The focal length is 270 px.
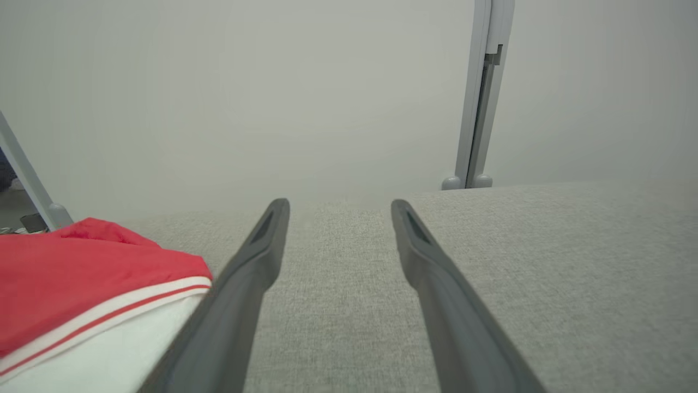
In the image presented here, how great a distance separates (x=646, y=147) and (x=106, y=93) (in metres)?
1.130

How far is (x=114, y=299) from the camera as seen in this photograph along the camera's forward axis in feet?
0.495

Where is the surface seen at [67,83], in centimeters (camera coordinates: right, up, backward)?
(-54.7, 20.5, -48.9)

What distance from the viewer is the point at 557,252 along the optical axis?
7.56 inches

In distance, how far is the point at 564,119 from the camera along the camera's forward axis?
1.741 ft

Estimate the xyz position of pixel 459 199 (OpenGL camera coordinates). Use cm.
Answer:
(12.0, -1.1, -28.7)

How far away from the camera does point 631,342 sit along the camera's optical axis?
0.423 feet

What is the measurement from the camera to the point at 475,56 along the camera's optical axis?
48.0cm

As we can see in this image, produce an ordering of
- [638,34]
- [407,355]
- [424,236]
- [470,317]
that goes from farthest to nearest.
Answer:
[638,34] → [407,355] → [424,236] → [470,317]

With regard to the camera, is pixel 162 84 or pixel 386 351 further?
pixel 162 84

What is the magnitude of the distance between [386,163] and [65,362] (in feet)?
1.705

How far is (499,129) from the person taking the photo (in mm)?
543

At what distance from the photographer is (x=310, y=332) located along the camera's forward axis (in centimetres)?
15.3

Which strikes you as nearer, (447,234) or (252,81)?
(447,234)

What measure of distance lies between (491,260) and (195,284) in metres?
0.206

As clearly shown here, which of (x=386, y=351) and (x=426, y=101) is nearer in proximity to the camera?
(x=386, y=351)

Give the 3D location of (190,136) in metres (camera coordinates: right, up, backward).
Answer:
(-0.325, 0.109, -0.541)

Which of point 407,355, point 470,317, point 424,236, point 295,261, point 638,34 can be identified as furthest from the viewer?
point 638,34

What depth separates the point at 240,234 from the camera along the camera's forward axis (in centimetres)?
25.6

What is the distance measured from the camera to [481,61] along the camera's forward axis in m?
0.485

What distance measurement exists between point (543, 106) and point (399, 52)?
1.018ft

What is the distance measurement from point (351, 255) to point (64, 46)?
0.661 metres

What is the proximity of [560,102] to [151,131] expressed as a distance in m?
0.826
